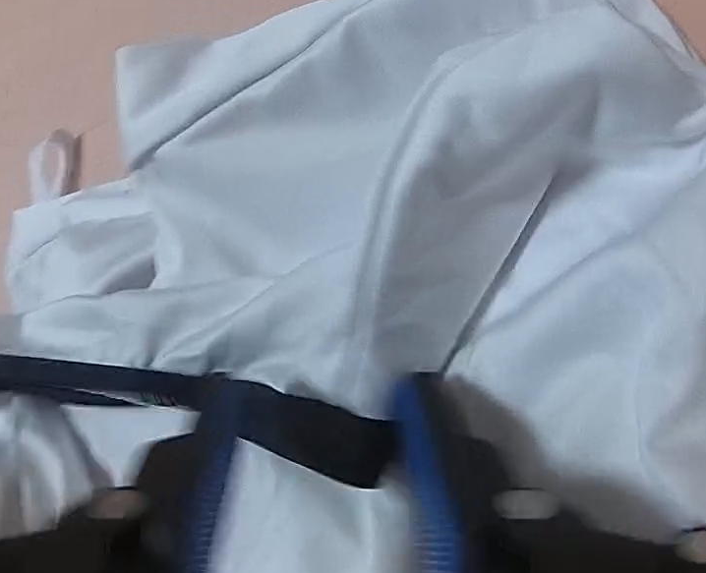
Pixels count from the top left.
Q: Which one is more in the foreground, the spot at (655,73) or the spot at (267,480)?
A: spot at (655,73)
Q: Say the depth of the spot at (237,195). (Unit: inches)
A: 6.0
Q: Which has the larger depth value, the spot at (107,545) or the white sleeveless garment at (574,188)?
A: white sleeveless garment at (574,188)
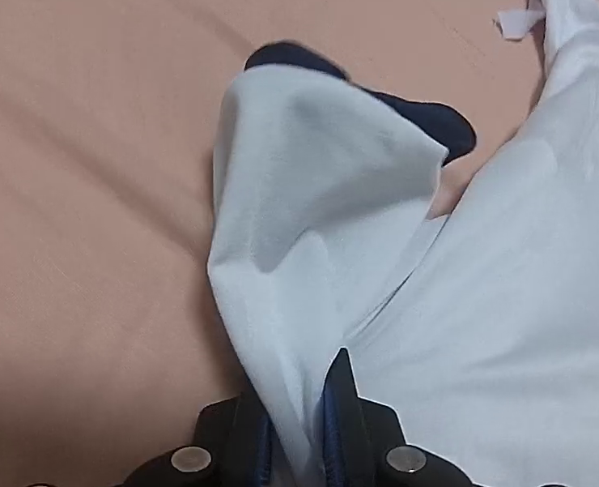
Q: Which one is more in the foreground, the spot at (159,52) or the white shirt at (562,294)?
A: spot at (159,52)
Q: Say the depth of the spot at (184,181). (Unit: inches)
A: 5.4
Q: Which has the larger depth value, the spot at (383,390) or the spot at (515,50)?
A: spot at (515,50)
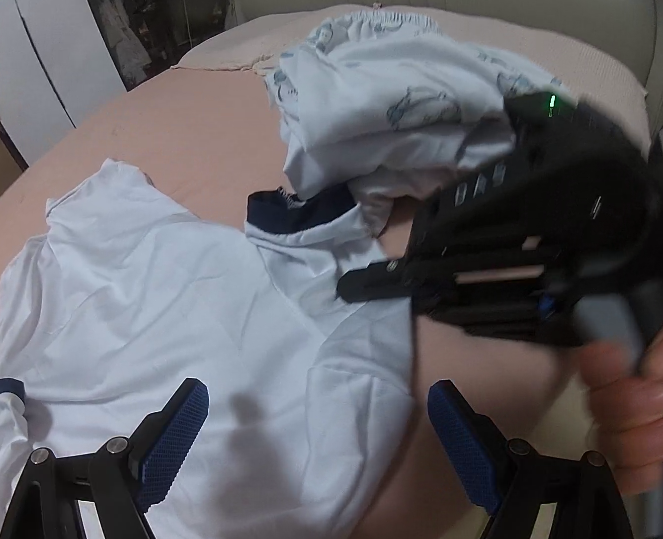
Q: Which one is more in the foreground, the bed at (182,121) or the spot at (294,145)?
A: spot at (294,145)
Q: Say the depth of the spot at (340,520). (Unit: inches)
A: 3.5
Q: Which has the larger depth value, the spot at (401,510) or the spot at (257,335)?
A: spot at (257,335)
